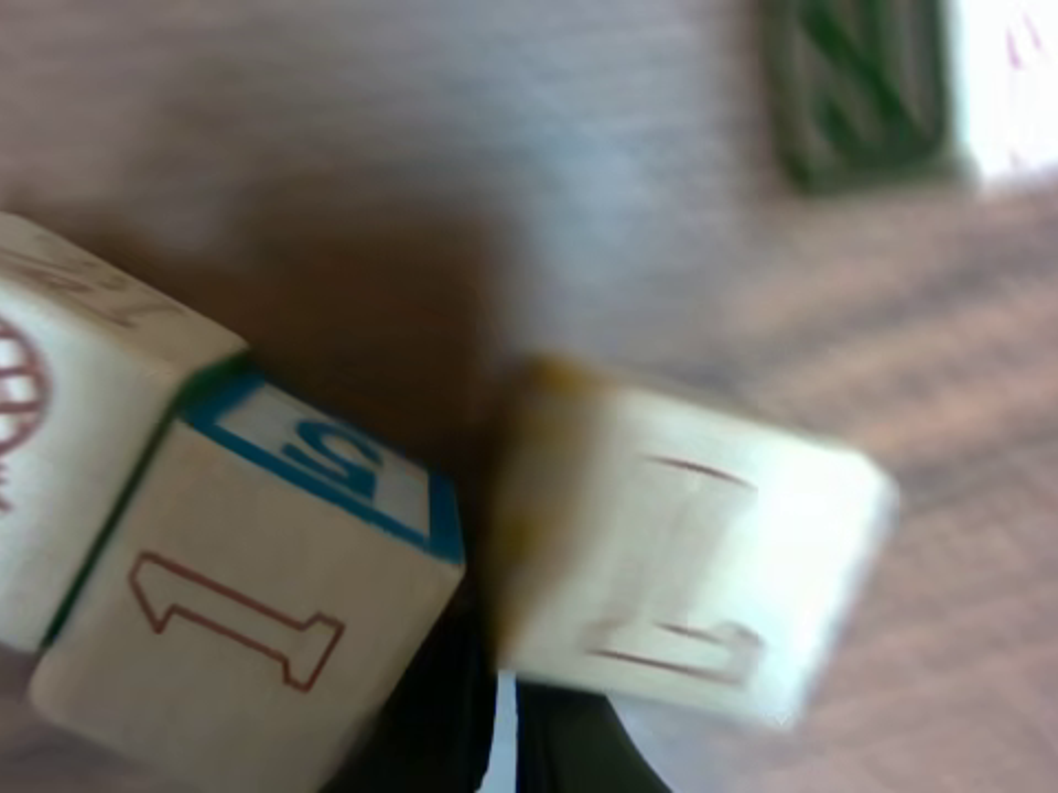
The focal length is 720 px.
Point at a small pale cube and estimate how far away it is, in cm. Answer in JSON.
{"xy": [278, 573], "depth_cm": 6.1}
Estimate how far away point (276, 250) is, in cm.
8.5
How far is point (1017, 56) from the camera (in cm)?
8.9
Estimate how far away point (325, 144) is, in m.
0.08
